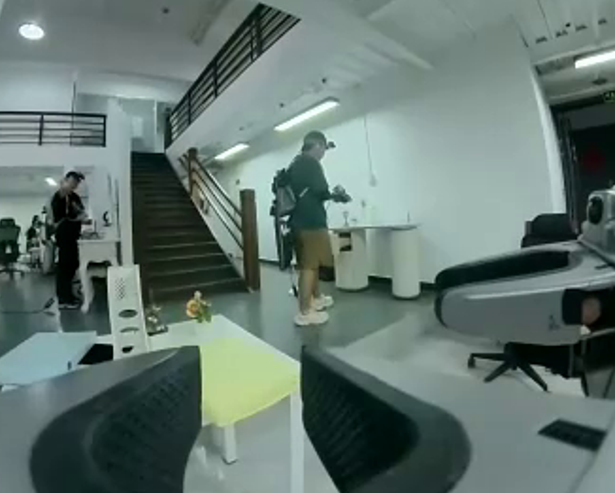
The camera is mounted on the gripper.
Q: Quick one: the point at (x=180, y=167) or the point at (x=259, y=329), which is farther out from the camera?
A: the point at (x=180, y=167)
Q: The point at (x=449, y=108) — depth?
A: 2.69 m
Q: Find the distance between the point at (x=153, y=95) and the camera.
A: 6.20 m
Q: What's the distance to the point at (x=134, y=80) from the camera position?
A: 5.77 m
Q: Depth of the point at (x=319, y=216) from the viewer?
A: 2.39 m
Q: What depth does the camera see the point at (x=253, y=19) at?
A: 3.08 m
